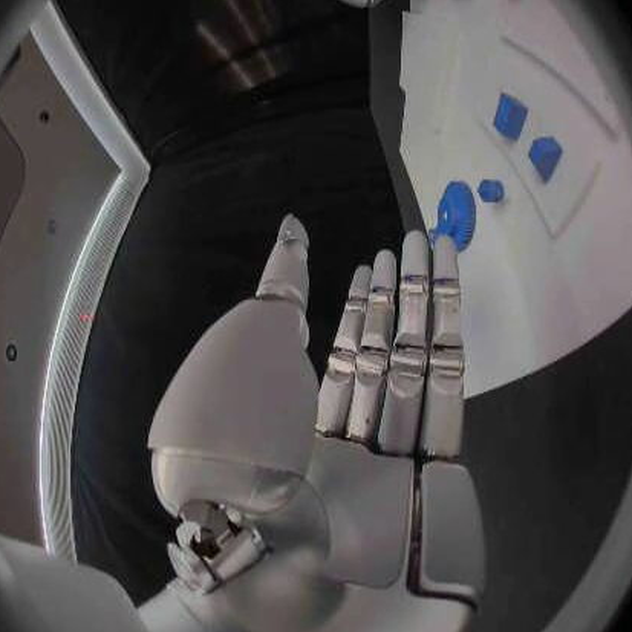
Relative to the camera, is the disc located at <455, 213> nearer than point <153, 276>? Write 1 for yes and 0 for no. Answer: 1
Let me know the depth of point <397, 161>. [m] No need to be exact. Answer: approx. 0.36 metres
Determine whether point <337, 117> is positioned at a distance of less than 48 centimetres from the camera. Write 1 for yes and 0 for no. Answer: 0
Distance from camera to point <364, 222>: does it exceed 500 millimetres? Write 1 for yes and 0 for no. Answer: 1
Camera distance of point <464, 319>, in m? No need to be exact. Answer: approx. 0.19 metres
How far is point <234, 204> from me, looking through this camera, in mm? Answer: approx. 843 millimetres
